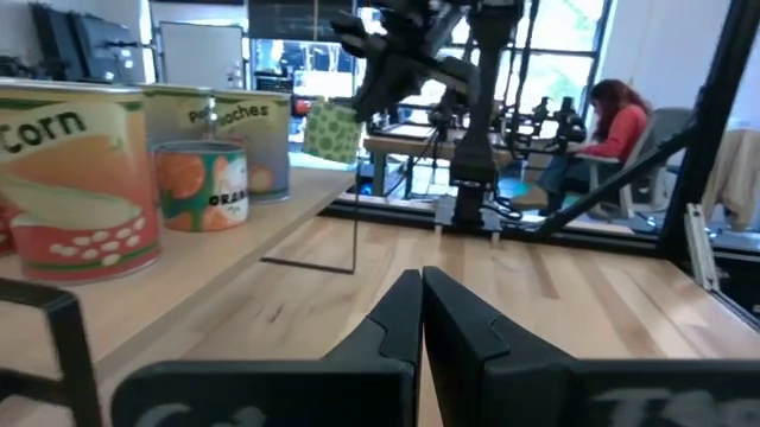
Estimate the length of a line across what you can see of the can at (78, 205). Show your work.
Actual size ≈ 9.7 cm
Edge pixels: (67, 84), (86, 280)
Size in pixels = √((86 - 67)² + (280 - 84)²) = 197 px
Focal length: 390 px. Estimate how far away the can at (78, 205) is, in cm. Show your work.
Depth = focal length · actual size / size in pixels = 390 · 9.7 / 197 = 19.2 cm
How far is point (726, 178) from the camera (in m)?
2.886
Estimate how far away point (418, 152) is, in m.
2.011
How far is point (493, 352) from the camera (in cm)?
6.0
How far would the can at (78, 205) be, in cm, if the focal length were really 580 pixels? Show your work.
Depth = focal length · actual size / size in pixels = 580 · 9.7 / 197 = 28.6 cm
